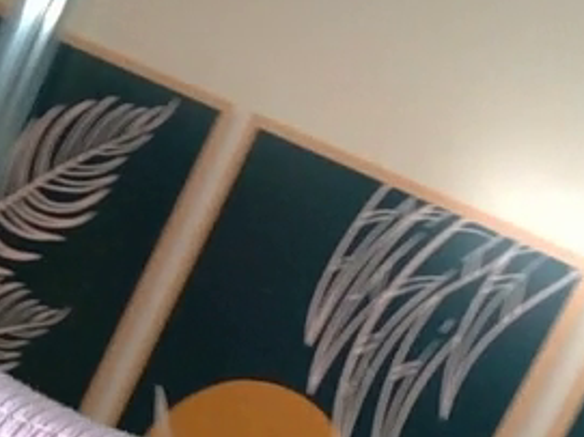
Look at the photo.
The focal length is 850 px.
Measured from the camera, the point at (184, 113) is 80 cm away.
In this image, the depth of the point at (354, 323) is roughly 69 cm.
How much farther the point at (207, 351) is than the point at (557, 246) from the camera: 10 cm.
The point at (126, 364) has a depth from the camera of 77 cm.
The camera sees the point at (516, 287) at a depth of 64 cm.
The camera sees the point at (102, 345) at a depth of 79 cm.
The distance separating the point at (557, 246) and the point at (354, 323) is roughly 17 cm.
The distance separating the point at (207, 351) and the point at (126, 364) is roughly 9 cm.
